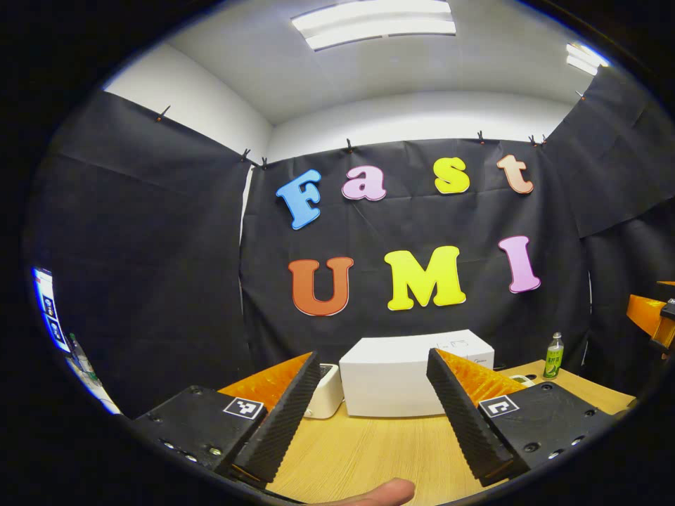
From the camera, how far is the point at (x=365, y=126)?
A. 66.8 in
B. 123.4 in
A.
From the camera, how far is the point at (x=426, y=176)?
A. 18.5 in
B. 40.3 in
B.
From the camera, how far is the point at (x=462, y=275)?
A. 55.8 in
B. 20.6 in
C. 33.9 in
C.
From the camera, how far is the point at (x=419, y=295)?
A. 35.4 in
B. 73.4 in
A.
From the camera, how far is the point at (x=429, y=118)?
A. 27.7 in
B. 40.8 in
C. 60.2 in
C.
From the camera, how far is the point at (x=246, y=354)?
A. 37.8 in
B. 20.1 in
A.
